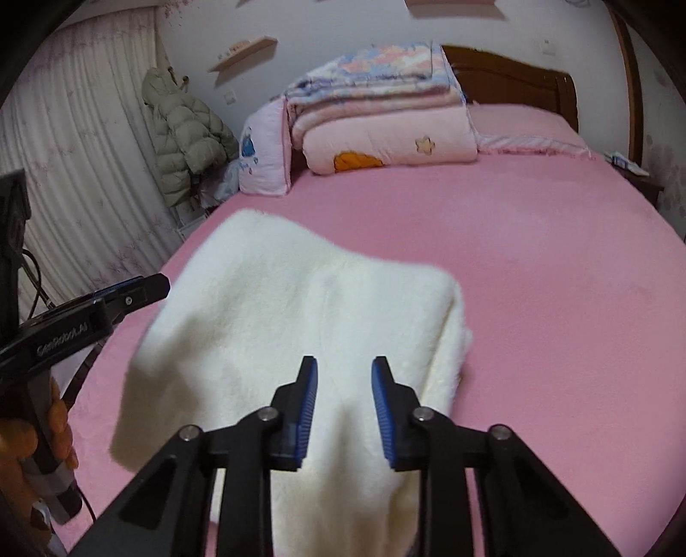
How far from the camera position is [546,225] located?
1.418 feet

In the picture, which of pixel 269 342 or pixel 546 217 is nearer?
pixel 269 342

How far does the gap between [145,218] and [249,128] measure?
1.028m

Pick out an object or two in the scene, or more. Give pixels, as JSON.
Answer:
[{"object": "pale curtain", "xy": [72, 163]}]

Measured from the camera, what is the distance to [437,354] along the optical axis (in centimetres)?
20.2

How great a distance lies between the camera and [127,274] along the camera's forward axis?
3.966 feet

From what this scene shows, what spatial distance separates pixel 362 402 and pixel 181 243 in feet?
6.083

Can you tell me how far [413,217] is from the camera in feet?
1.842

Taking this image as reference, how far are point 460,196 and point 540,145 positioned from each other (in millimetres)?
630

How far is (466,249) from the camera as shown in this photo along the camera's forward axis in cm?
43.9

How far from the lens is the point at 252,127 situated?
833 mm

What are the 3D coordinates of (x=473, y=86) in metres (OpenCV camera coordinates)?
(0.639, -1.026, 0.870)

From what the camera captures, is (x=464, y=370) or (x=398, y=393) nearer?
(x=398, y=393)

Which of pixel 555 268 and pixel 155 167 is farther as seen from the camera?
pixel 155 167

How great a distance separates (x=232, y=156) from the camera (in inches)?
56.54

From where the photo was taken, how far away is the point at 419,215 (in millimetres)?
561

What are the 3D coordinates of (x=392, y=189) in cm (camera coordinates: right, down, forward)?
(13.8, -29.9, 69.8)

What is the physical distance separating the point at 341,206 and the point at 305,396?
2.183 ft
